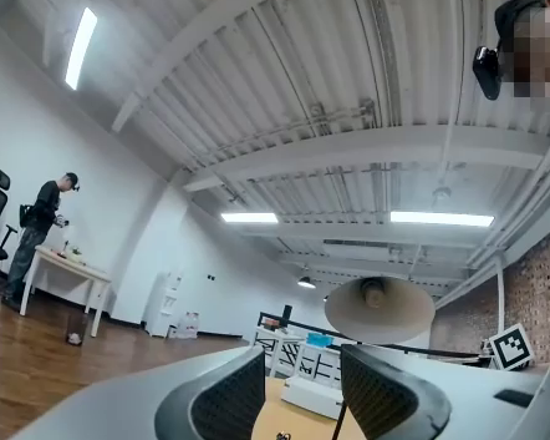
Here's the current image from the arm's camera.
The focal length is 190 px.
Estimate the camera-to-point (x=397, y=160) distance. Looks like 1.6 meters.
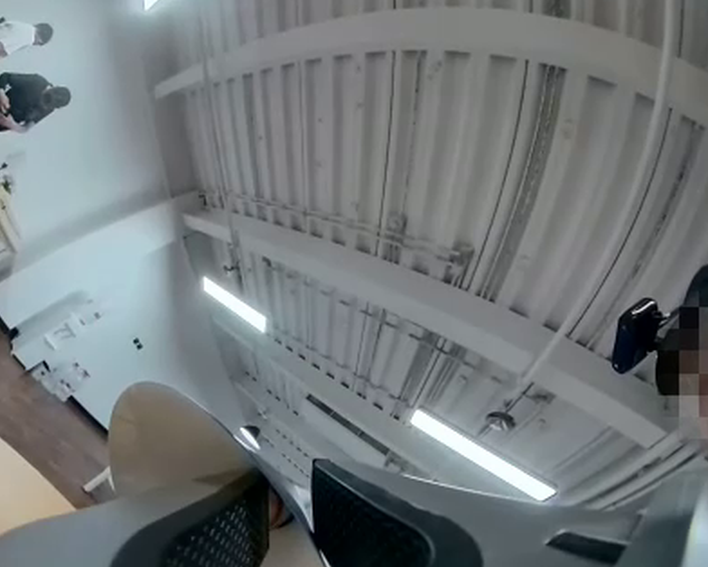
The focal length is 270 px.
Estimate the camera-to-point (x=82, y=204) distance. Looks like 2.1 meters.
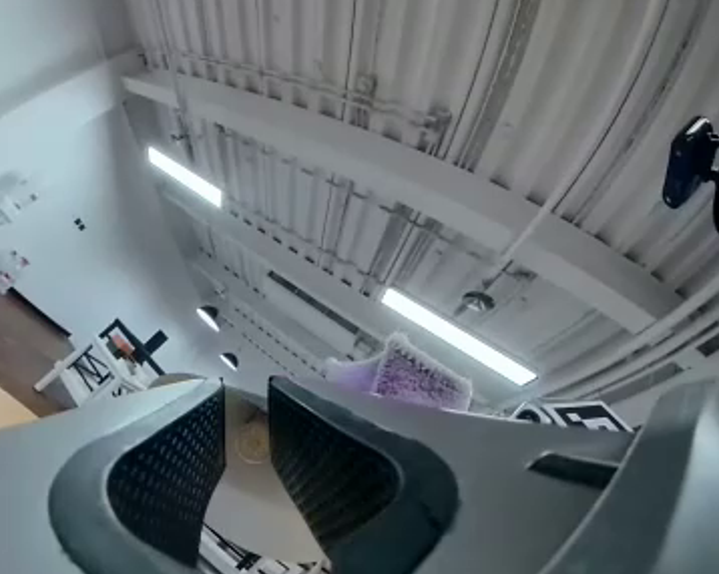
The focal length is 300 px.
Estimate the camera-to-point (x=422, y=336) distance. Looks like 3.4 meters.
